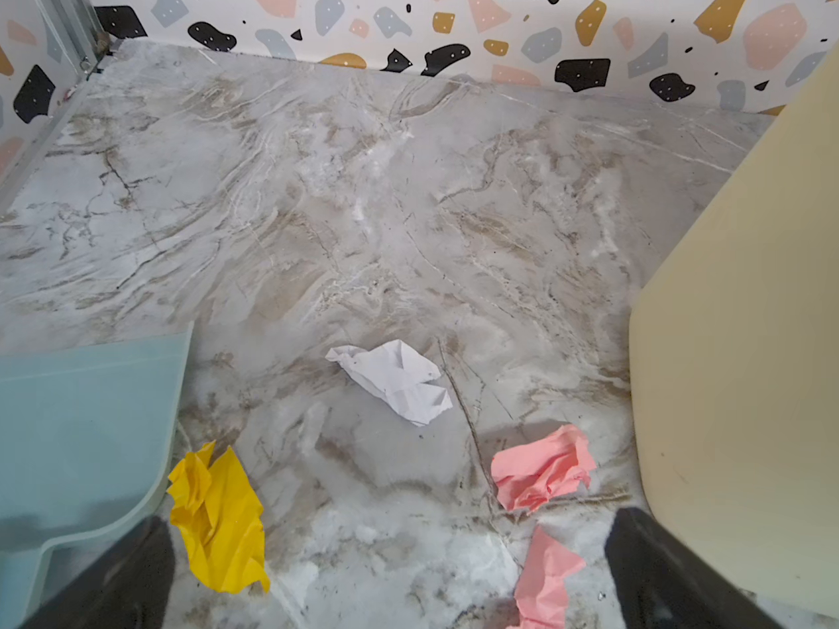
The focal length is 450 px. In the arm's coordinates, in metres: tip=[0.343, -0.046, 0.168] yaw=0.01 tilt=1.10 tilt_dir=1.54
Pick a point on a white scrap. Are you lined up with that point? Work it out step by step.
White scrap: pixel (394, 378)
Going straight down, the gripper lands at: (361, 601)
Offset right in the picture ≈ 0.017 m
Offset up in the picture ≈ 0.104 m
Picture right, in the arm's axes = (cos(yaw), sin(yaw)) = (cos(0.01), sin(0.01)) = (1.000, 0.010)
Picture up, in the arm's axes = (-sin(yaw), cos(yaw)) = (-0.010, 1.000)
Move = offset right × picture right + offset up × picture up = 0.017 × (1.000, 0.010) + 0.104 × (-0.010, 1.000) = (0.016, 0.104) m
Target = tip + move = (0.343, -0.046) + (0.016, 0.104) = (0.359, 0.058) m
Length of the move = √(0.016² + 0.104²) = 0.105 m
Lined up (within 0.02 m)? 0.105 ≥ 0.02, so no
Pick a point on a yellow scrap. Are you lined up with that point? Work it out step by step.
Yellow scrap: pixel (219, 519)
Going straight down, the gripper lands at: (361, 601)
Offset right in the picture ≈ -0.075 m
Offset up in the picture ≈ 0.034 m
Picture right, in the arm's axes = (cos(yaw), sin(yaw)) = (cos(0.01), sin(0.01)) = (1.000, 0.010)
Picture up, in the arm's axes = (-sin(yaw), cos(yaw)) = (-0.010, 1.000)
Move = offset right × picture right + offset up × picture up = -0.075 × (1.000, 0.010) + 0.034 × (-0.010, 1.000) = (-0.075, 0.033) m
Target = tip + move = (0.343, -0.046) + (-0.075, 0.033) = (0.268, -0.013) m
Length of the move = √((-0.075)² + 0.033²) = 0.082 m
Lined up (within 0.02 m)? 0.082 ≥ 0.02, so no
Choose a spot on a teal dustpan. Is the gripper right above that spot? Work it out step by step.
Teal dustpan: pixel (50, 454)
Going straight down, the gripper lands at: (361, 601)
Offset right in the picture ≈ -0.173 m
Offset up in the picture ≈ 0.065 m
Picture right, in the arm's axes = (cos(yaw), sin(yaw)) = (cos(0.01), sin(0.01)) = (1.000, 0.010)
Picture up, in the arm's axes = (-sin(yaw), cos(yaw)) = (-0.010, 1.000)
Move = offset right × picture right + offset up × picture up = -0.173 × (1.000, 0.010) + 0.065 × (-0.010, 1.000) = (-0.174, 0.063) m
Target = tip + move = (0.343, -0.046) + (-0.174, 0.063) = (0.169, 0.017) m
Length of the move = √((-0.174)² + 0.063²) = 0.185 m
Lined up (within 0.02 m)? 0.185 ≥ 0.02, so no
